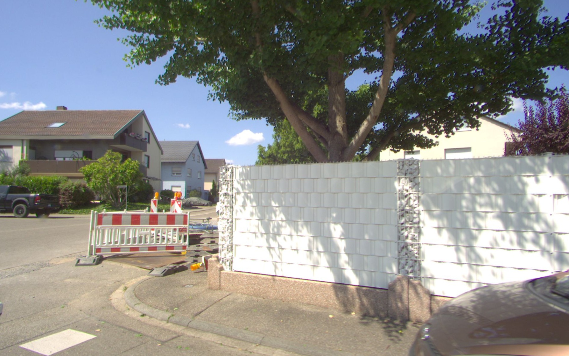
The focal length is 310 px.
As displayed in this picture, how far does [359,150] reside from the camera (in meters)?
5.57

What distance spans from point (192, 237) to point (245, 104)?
17.2 feet

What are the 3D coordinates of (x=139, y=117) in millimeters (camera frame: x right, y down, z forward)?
(-16670, -6631, 35645)

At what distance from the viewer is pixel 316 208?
450 cm

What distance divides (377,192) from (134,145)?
33.2 m

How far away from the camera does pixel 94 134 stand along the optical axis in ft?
97.0

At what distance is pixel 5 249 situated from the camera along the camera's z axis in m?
7.77

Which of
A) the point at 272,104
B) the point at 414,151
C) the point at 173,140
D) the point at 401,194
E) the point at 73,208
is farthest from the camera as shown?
the point at 173,140

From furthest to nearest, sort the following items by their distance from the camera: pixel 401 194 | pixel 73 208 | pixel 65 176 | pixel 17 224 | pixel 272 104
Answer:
pixel 65 176 → pixel 73 208 → pixel 17 224 → pixel 272 104 → pixel 401 194

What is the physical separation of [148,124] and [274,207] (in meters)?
36.4

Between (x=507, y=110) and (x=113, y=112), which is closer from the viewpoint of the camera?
(x=507, y=110)

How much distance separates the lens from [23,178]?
2394 cm

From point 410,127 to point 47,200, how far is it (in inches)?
910

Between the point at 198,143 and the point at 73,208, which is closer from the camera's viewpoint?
the point at 73,208

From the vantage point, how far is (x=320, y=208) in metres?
4.48

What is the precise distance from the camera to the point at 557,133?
1126 centimetres

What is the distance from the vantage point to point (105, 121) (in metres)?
32.4

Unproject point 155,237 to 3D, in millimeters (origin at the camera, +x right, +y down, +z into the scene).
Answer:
(-4146, 1829, 9925)

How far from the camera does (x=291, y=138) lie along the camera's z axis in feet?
107

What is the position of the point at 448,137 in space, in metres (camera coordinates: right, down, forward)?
(3.29, -0.77, 6.33)

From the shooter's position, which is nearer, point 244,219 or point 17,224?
point 244,219

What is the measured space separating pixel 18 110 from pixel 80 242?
36.0 meters

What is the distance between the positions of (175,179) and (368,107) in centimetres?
4491
